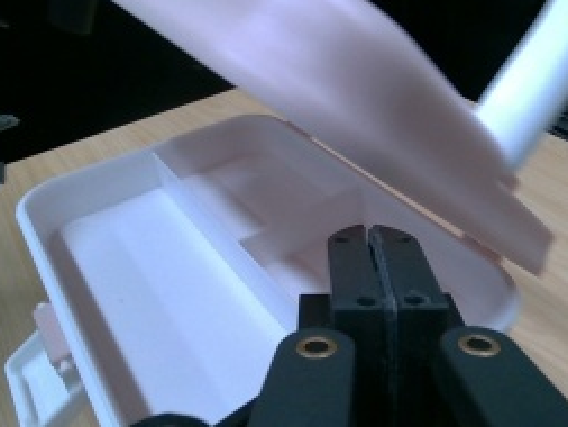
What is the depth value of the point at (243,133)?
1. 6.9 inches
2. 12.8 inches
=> 2
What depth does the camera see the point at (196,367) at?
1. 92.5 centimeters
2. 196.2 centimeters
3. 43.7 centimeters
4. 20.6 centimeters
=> 4
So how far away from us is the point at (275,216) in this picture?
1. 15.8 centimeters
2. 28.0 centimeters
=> 2
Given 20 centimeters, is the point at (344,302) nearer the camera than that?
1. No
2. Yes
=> 2
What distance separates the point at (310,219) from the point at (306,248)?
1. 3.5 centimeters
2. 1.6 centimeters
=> 2
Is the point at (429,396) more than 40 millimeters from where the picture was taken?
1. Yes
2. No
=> 1
